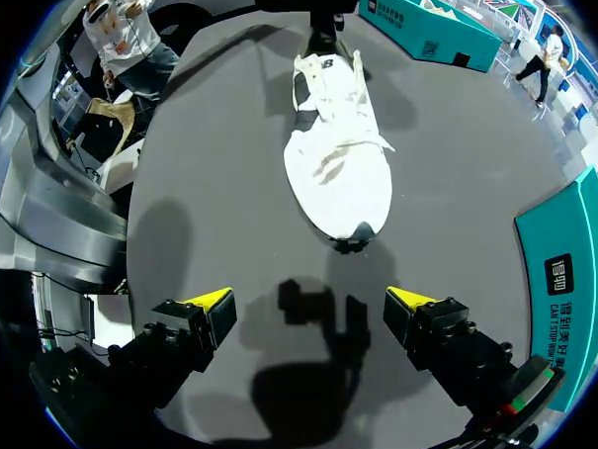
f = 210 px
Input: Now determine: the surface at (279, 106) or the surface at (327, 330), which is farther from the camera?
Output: The surface at (279, 106)
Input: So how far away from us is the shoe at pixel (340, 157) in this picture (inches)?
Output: 7.1 inches
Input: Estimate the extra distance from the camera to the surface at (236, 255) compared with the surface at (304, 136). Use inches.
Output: 1.3 inches
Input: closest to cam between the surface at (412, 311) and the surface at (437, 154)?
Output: The surface at (412, 311)
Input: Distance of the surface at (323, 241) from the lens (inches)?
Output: 9.0 inches
